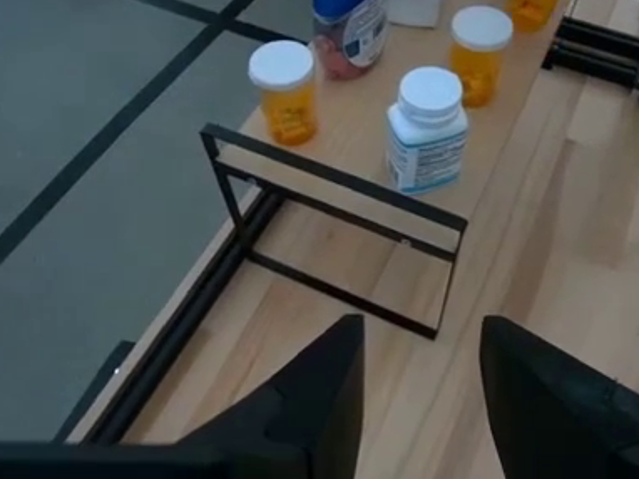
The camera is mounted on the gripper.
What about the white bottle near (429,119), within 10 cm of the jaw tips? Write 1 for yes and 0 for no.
0
